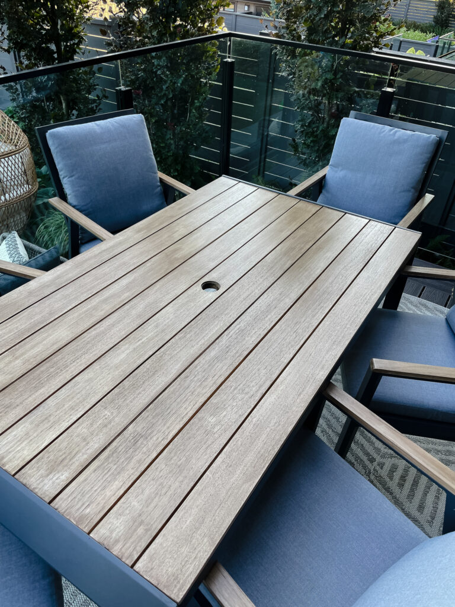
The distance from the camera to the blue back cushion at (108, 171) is 292.6 centimeters.
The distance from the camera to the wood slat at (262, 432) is 194.1 centimeters.
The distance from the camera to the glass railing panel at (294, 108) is 402.0 centimeters.
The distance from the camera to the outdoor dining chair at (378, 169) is 312.4 centimeters.
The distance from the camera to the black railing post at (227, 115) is 427.8 centimeters.
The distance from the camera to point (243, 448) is 190.8 centimeters.
